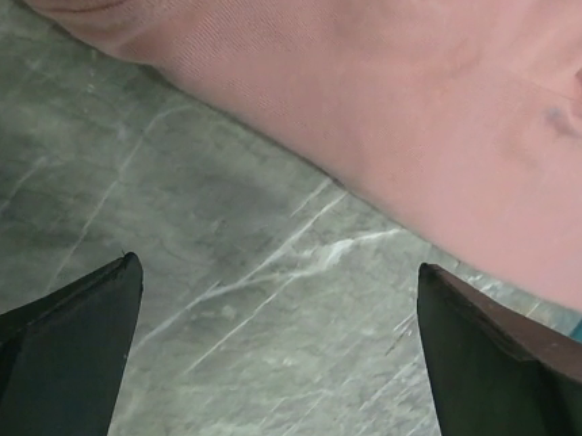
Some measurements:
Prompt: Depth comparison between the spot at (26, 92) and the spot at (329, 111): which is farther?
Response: Depth comparison of the spot at (26, 92) and the spot at (329, 111): the farther is the spot at (329, 111).

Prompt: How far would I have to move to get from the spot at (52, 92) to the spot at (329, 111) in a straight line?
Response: Measured point to point, the spot at (52, 92) and the spot at (329, 111) are 9.0 centimetres apart.

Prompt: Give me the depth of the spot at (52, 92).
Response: Relative to the camera, the spot at (52, 92) sits at a depth of 12.7 centimetres.

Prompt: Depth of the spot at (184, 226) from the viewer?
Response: The z-distance from the camera to the spot at (184, 226) is 17.3 centimetres.

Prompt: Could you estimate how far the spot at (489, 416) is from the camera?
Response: In camera coordinates, the spot at (489, 416) has a depth of 9.2 centimetres.

